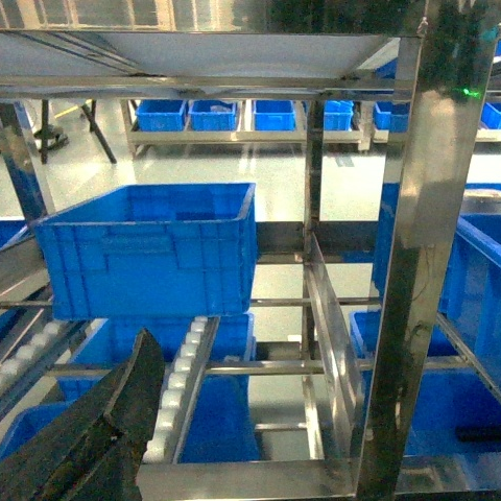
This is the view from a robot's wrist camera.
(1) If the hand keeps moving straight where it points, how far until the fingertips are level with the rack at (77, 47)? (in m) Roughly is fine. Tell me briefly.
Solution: Still 0.23 m.
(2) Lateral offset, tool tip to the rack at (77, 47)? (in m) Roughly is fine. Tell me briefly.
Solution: 0.16 m to the left, more or less.
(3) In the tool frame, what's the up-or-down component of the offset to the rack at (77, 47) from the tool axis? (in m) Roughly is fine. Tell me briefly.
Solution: Estimate: 0.05 m up.
